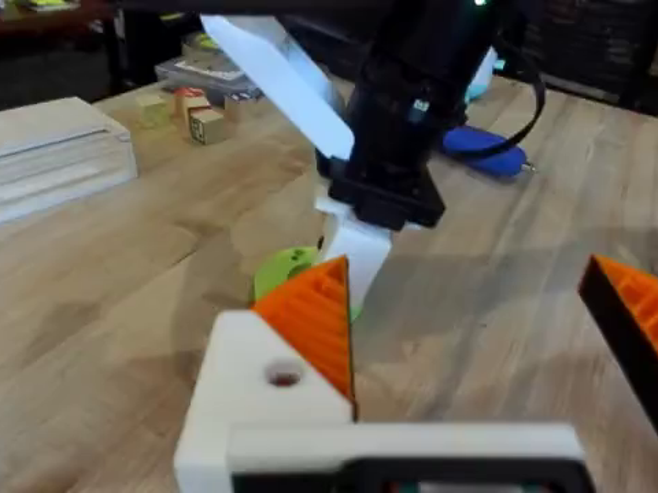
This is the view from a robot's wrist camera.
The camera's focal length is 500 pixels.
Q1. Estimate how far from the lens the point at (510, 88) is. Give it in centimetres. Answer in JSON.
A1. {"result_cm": 87.3}

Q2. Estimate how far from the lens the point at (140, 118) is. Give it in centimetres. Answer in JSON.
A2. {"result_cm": 62.5}

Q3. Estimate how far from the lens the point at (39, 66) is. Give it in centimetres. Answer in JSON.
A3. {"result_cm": 299.5}

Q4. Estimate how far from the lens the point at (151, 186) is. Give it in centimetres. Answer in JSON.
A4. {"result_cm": 52.0}

